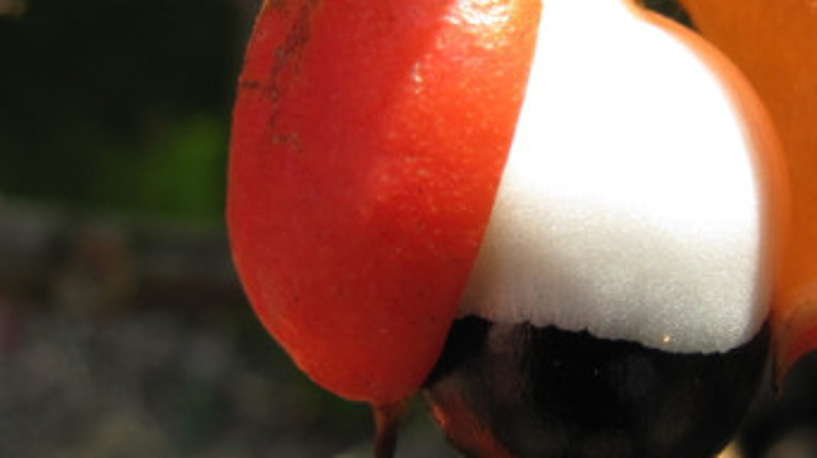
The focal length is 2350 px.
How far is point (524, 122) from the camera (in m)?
0.075
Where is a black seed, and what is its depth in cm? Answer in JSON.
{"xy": [588, 409], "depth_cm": 7.8}
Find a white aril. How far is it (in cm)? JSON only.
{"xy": [627, 175], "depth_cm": 7.5}
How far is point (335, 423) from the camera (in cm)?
23.8
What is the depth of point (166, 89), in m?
0.169
